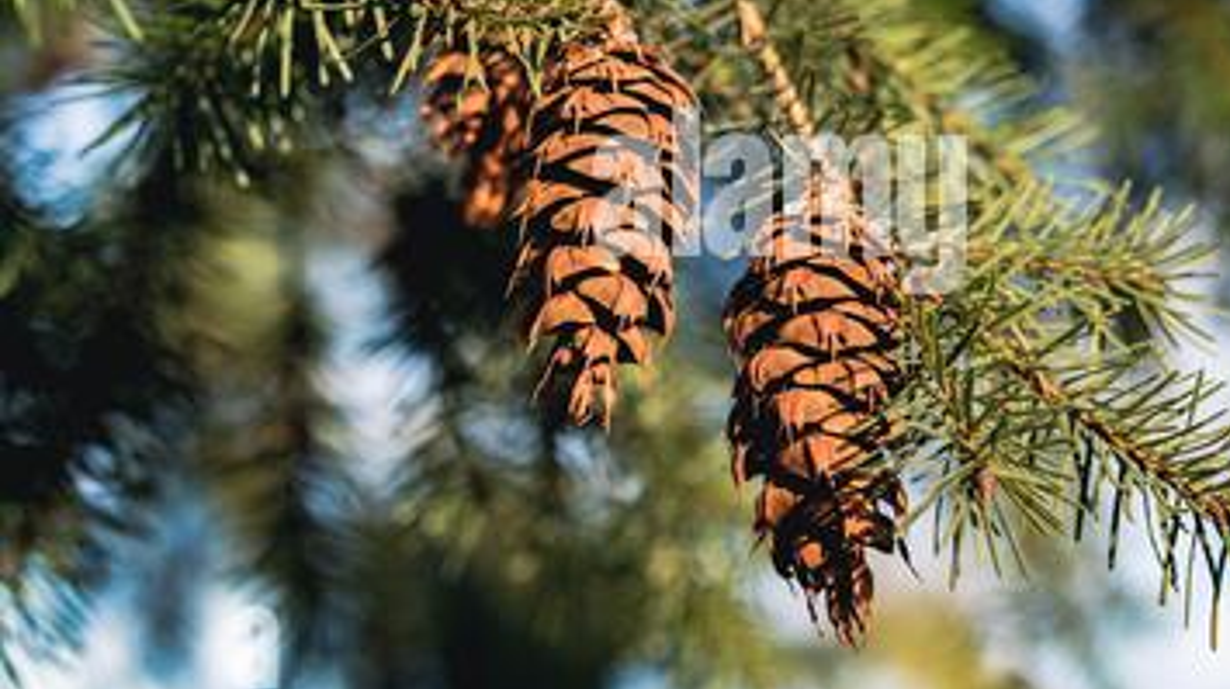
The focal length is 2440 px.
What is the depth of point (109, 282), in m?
0.578
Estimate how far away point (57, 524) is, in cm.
54.4
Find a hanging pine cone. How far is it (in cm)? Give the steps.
Location: (819, 399)
Endpoints: (809, 192), (840, 638)
Span in pixels = sqrt((840 - 809)^2 + (638 - 192)^2) = 447 px
True span ≈ 7.3 cm
Distance = focal length * true span / span in pixels = 2440 * 7.3 / 447 = 39.8 cm
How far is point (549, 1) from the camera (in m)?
0.412
